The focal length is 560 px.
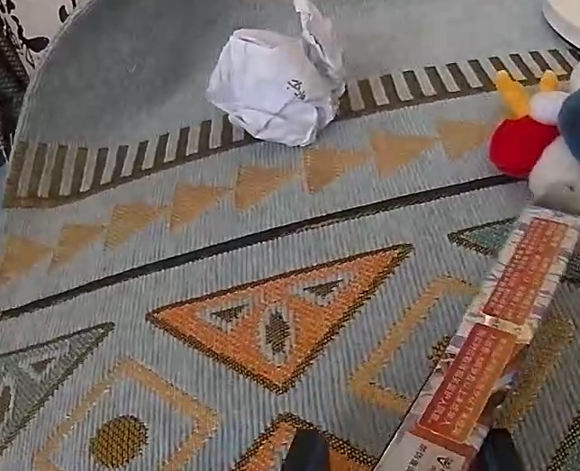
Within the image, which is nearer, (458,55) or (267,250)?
(267,250)

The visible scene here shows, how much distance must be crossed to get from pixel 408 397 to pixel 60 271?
0.469 feet

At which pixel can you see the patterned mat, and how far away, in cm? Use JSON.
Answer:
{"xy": [135, 288], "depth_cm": 18.7}

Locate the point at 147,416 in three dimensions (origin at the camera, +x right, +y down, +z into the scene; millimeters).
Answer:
(-42, 50, 149)

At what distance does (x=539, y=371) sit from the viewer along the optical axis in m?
0.129

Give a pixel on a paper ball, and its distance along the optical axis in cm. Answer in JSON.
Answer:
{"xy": [275, 76], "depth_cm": 20.0}

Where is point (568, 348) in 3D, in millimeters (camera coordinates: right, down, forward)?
(73, 29, 131)

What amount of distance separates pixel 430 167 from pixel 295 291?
0.069 metres

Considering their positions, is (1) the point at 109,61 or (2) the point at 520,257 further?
(1) the point at 109,61

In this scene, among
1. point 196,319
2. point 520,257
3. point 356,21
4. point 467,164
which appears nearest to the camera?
point 520,257

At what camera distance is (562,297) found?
142mm

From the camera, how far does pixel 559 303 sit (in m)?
0.141

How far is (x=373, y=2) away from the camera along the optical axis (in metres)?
0.307

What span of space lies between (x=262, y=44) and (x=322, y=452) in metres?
0.149

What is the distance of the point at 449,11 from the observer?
0.930 ft

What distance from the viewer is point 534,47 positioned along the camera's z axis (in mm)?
244

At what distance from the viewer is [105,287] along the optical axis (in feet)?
0.628

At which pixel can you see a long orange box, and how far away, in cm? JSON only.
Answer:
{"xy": [477, 351], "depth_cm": 11.7}

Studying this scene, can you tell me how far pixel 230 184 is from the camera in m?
0.214

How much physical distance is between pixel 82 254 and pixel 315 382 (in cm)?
11.5
